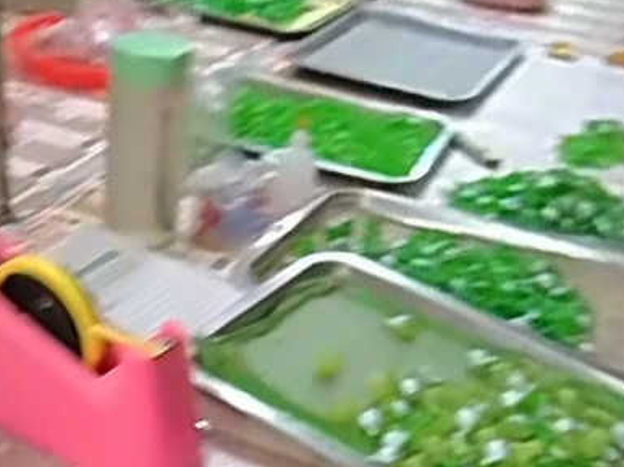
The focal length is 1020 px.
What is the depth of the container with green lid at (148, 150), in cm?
90.6
